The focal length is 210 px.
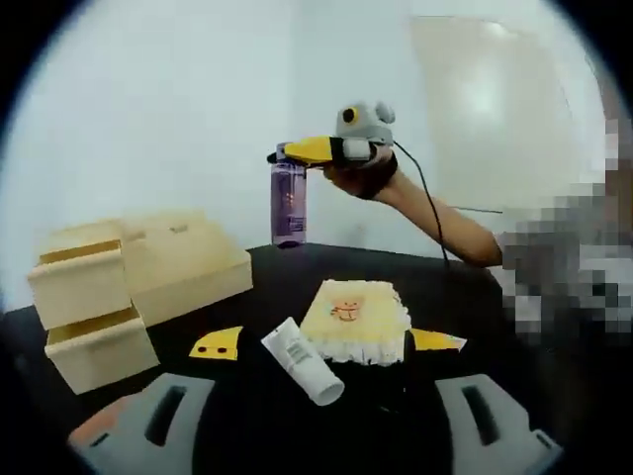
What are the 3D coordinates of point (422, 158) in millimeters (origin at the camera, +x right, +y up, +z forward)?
(284, 219, 505)

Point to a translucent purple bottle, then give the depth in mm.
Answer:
(288, 203), 207 mm

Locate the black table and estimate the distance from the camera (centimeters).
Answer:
(267,292), 34.1 centimeters

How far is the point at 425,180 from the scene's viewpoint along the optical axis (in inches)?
20.22

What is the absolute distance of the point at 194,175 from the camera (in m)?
0.447

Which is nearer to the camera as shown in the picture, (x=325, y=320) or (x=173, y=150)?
(x=325, y=320)

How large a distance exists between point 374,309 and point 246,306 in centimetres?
18.4

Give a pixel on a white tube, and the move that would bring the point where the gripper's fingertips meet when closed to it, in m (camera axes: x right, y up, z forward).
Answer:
[302,362], offset (-0.013, -0.052, 0.026)

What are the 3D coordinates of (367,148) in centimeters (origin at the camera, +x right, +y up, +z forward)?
(5.2, 9.9, 21.6)

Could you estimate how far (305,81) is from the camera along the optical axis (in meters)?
0.631

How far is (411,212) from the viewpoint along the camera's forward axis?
1.043 feet

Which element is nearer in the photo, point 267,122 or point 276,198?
point 276,198

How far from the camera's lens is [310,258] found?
21.92 inches

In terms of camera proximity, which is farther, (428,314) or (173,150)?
(173,150)

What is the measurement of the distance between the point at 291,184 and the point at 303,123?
1.925ft

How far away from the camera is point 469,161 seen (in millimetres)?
437

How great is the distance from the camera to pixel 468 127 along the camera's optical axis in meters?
0.413

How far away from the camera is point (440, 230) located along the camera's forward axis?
1.025 ft

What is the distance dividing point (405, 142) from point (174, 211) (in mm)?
620

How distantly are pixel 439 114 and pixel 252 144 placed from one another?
573 mm
